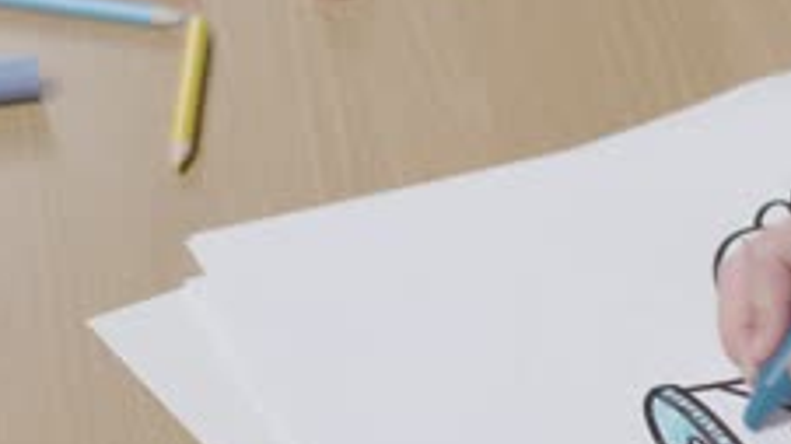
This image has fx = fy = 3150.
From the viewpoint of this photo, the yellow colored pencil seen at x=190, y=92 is one thousand one hundred fifty-one millimetres away.
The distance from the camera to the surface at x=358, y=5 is one thousand two hundred eight millimetres.
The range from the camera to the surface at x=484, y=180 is one thousand one hundred twenty-seven millimetres.
